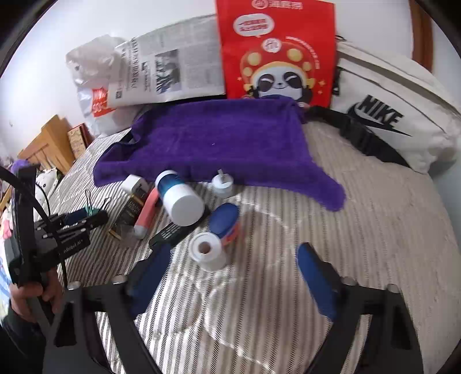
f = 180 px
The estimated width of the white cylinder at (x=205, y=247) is three centimetres.
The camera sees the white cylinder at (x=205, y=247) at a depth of fifteen centimetres.
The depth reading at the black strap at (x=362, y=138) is twenty-four centimetres.
